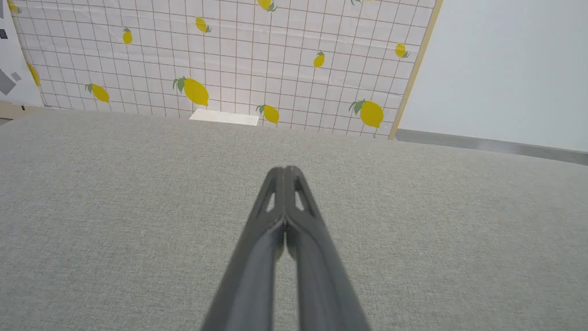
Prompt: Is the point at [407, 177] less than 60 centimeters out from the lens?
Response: Yes.

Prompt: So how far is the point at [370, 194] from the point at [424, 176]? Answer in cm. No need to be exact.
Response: Approximately 10 centimeters.

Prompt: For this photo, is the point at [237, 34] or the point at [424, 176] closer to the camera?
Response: The point at [424, 176], it seems.

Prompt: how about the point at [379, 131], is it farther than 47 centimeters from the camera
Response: Yes.

